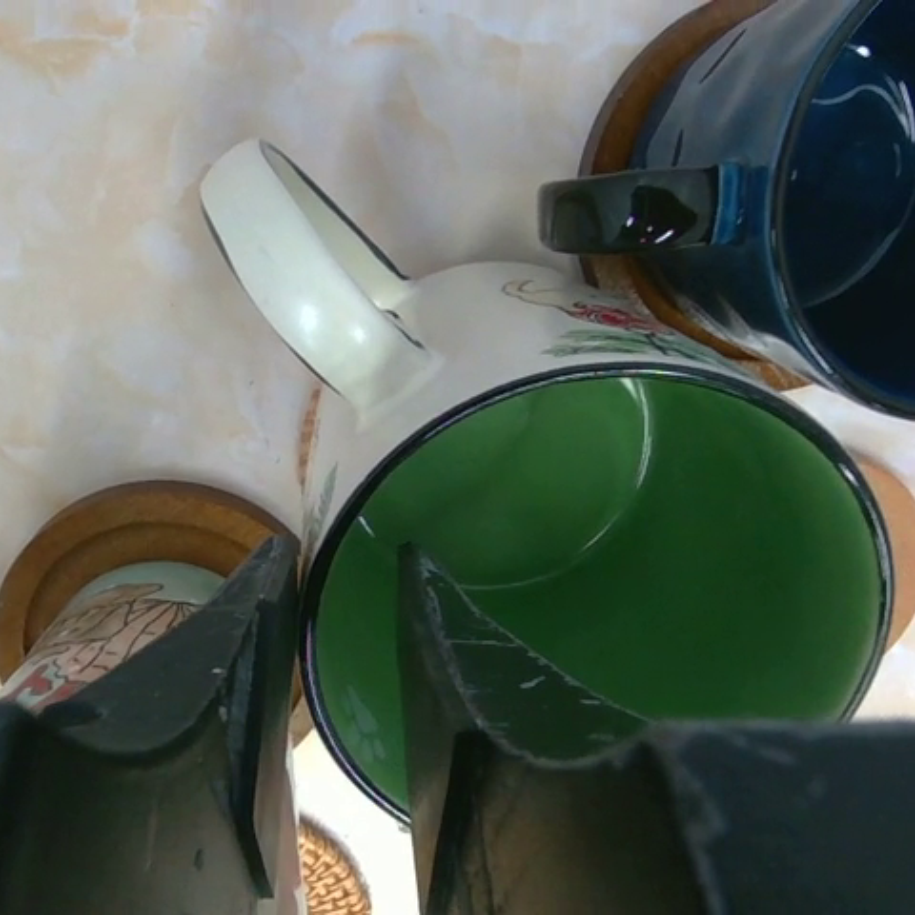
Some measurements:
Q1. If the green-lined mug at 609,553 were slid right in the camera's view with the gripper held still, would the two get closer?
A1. No.

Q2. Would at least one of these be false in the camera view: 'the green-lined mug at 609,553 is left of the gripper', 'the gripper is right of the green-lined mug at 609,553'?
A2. Yes.

